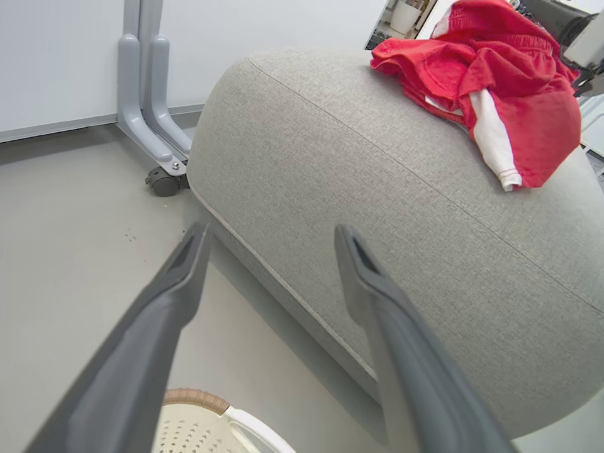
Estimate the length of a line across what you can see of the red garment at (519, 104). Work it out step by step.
Actual size ≈ 20.5 cm
Edge pixels: (435, 27), (570, 151)
Size in the image = √((570 - 435)² + (151 - 27)²) = 183 px
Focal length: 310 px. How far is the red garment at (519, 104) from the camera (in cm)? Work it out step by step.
Distance from the camera = focal length · actual size / size in the image = 310 · 20.5 / 183 = 34.7 cm
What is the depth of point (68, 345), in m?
0.393
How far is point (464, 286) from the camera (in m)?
0.278
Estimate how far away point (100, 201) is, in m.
0.567
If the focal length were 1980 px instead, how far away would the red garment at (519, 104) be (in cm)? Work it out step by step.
Distance from the camera = focal length · actual size / size in the image = 1980 · 20.5 / 183 = 221.8 cm
